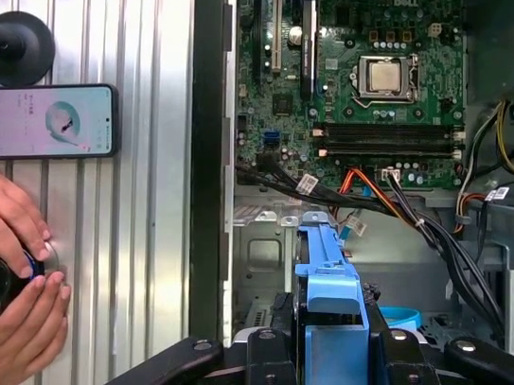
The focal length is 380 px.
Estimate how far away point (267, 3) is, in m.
0.401
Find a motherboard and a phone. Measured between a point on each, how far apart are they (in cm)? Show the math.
Motherboard: pixel (350, 65), depth: about 40.3 cm
Phone: pixel (47, 120), depth: about 39.9 cm
Offset across the image: about 33.2 cm
Depth offset = 40.3 - 39.9 = 0.4 cm
Distance = sqrt(offset across the image^2 + depth offset^2) = sqrt(33.2^2 + 0.4^2) = 33.2 cm
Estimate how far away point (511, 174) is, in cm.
41.0
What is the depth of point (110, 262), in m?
0.410
